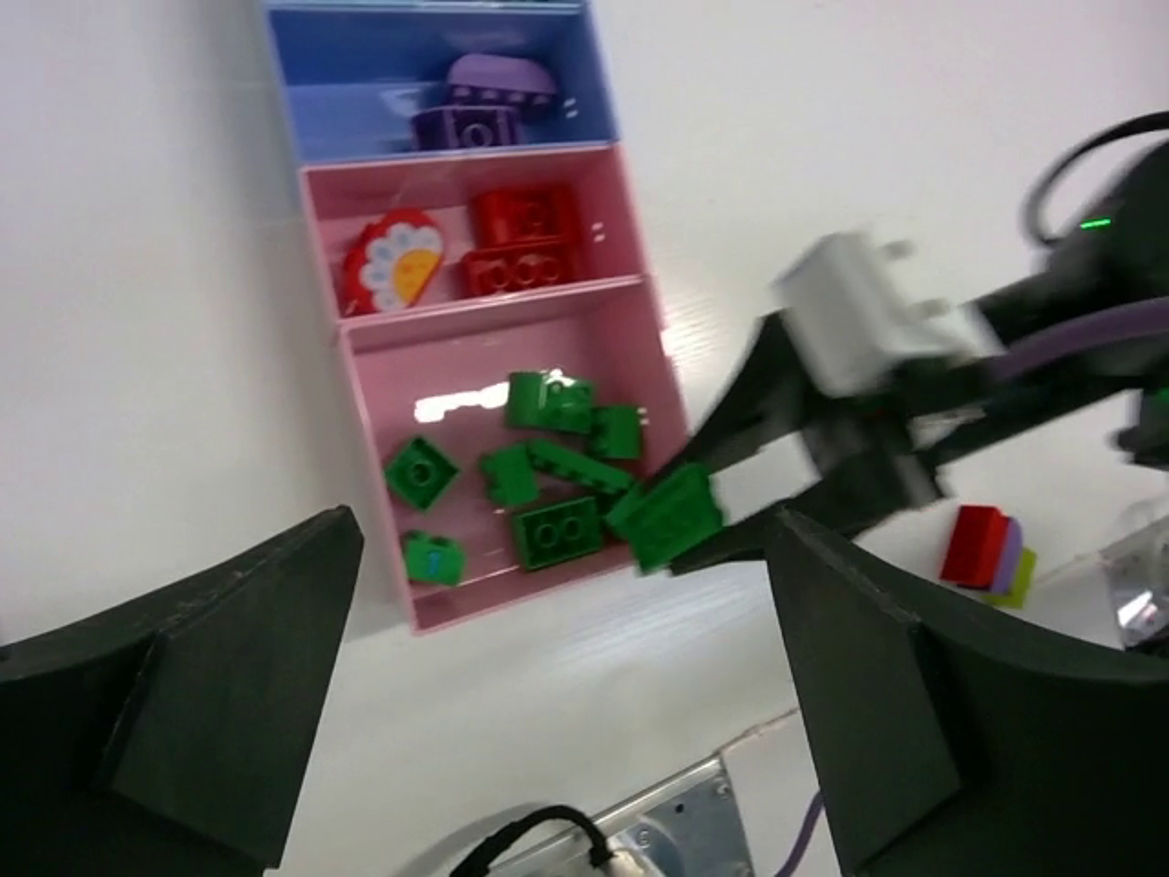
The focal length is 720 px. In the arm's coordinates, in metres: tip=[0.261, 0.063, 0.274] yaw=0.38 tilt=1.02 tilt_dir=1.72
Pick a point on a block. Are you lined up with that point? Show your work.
Block: pixel (421, 474)
Where the gripper would land if lowered straight down: (410, 520)
Gap right in the picture ~ 0.004 m
Gap up in the picture ~ 0.025 m
Picture right, in the arm's axes = (cos(yaw), sin(yaw)) = (cos(0.38), sin(0.38)) = (0.929, 0.371)
Picture up, in the arm's axes = (-sin(yaw), cos(yaw)) = (-0.371, 0.929)
Move = gap right * picture right + gap up * picture up = 0.004 * (0.929, 0.371) + 0.025 * (-0.371, 0.929) = (-0.006, 0.025) m
Target = tip + move = (0.261, 0.063) + (-0.006, 0.025) = (0.255, 0.088) m
Length of the move = sqrt((-0.006)**2 + 0.025**2) = 0.026 m
Lined up (within 0.02 m)? 0.026 >= 0.02, so no
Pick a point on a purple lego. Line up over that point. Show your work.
Purple lego: pixel (444, 126)
Where the gripper would land if lowered straight down: (410, 520)
Gap right in the picture ~ 0.009 m
Gap up in the picture ~ 0.209 m
Picture right, in the arm's axes = (cos(yaw), sin(yaw)) = (cos(0.38), sin(0.38)) = (0.929, 0.371)
Picture up, in the arm's axes = (-sin(yaw), cos(yaw)) = (-0.371, 0.929)
Move = gap right * picture right + gap up * picture up = 0.009 * (0.929, 0.371) + 0.209 * (-0.371, 0.929) = (-0.069, 0.198) m
Target = tip + move = (0.261, 0.063) + (-0.069, 0.198) = (0.192, 0.261) m
Length of the move = sqrt((-0.069)**2 + 0.198**2) = 0.210 m
Lined up before moving (within 0.02 m)? 0.210 >= 0.02, so no
